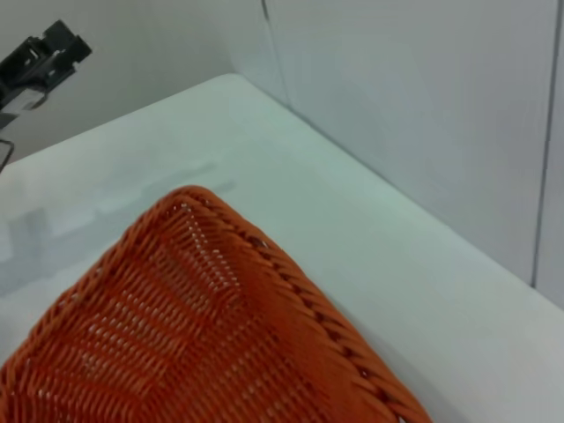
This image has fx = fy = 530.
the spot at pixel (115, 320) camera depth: 0.391 m
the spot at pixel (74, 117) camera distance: 0.915 m
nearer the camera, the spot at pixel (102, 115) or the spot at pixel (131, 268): the spot at pixel (131, 268)
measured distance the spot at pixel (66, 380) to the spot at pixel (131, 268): 0.087 m
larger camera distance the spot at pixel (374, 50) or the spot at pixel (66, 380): the spot at pixel (374, 50)
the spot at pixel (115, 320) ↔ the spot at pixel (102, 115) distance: 0.634 m
